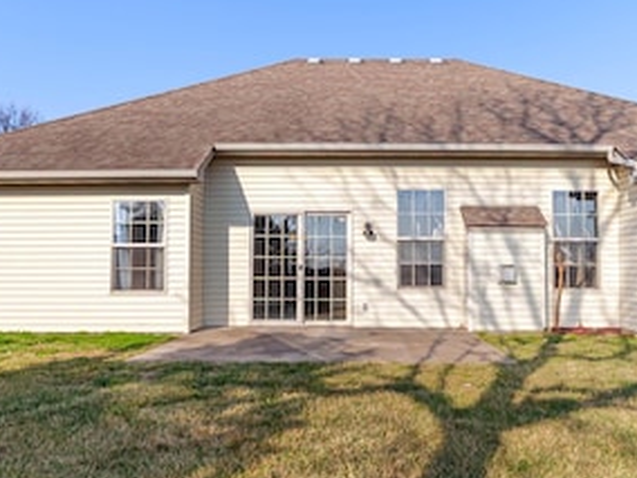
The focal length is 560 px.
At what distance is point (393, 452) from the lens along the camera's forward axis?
3.84 meters

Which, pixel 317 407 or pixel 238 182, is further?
pixel 238 182

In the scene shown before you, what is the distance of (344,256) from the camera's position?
1036 centimetres

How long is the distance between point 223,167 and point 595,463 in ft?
27.4

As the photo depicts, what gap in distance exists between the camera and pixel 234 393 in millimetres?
5568

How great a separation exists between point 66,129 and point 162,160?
322 cm

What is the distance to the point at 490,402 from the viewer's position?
5.03 metres

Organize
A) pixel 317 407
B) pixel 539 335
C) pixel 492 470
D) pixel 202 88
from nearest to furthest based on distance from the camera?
pixel 492 470 → pixel 317 407 → pixel 539 335 → pixel 202 88

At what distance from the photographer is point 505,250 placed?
9722 millimetres

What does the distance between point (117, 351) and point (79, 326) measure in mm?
2344

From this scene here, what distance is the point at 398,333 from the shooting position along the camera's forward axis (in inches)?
379

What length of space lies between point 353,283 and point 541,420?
600 centimetres

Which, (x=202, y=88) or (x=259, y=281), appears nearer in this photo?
(x=259, y=281)

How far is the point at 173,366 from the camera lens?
22.5ft

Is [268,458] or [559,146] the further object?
[559,146]

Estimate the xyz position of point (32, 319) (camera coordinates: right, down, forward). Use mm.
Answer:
(-4947, 1419, 10161)

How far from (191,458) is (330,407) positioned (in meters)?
1.55

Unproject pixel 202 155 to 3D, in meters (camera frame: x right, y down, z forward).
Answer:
(-1.92, -1.42, 9.69)

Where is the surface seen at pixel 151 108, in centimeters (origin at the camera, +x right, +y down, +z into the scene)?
(-357, -283, 1246)

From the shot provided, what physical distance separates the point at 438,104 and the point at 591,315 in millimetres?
5283

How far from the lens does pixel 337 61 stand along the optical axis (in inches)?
579

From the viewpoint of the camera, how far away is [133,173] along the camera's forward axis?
30.9 ft

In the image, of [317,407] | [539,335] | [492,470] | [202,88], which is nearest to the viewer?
[492,470]
